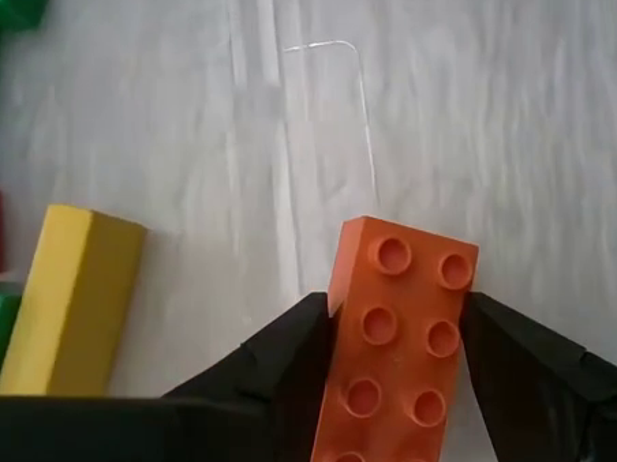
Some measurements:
The long orange brick located at (400, 346) appears at a camera distance of 3.9 inches.
Looking through the camera, the point at (396, 228) is about 4.0 inches away.
Looking through the camera, the yellow brick located at (70, 304) is about 4.7 inches away.
The camera is separated from the point at (245, 404) by 2.3 inches.
